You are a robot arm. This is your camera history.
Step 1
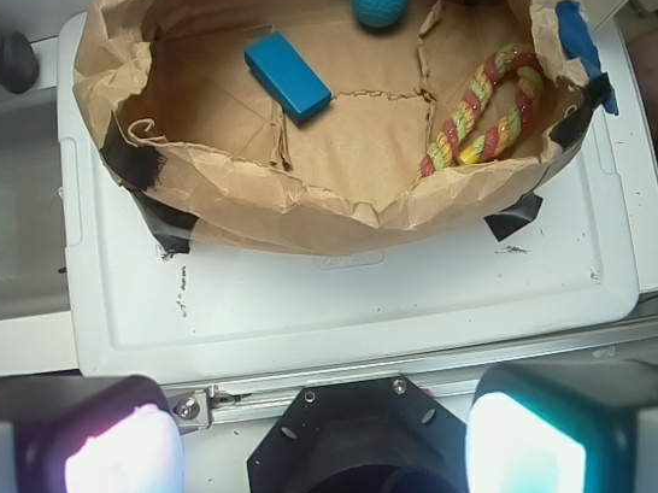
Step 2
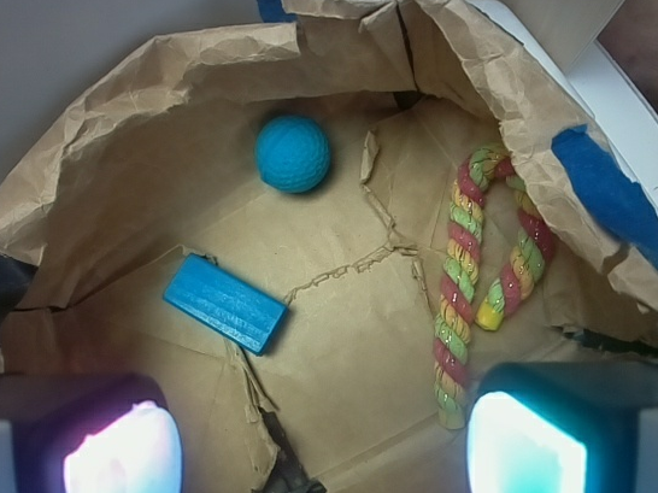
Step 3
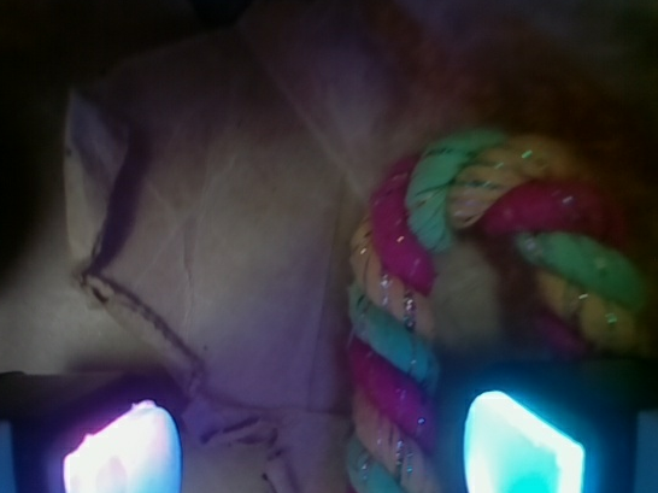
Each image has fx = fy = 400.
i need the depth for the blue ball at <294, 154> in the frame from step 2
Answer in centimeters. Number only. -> 20.3
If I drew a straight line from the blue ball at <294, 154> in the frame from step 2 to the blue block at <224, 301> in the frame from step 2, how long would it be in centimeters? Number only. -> 8.5
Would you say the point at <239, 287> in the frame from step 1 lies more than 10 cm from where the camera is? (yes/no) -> Yes
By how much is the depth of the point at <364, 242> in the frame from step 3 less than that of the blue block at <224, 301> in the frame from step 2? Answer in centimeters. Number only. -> 12.6
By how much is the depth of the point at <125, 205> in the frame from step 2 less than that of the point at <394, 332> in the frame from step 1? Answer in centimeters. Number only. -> 6.4
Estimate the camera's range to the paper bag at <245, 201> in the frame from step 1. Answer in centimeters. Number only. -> 16.0
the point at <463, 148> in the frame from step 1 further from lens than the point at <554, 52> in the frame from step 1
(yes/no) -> Yes
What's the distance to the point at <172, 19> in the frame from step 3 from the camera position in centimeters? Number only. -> 7.9
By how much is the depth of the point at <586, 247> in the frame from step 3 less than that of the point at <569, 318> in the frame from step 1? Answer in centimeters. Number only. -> 21.7
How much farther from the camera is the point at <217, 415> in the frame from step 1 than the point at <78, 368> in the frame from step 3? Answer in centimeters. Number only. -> 19.8
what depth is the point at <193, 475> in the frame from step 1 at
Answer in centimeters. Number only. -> 26.9
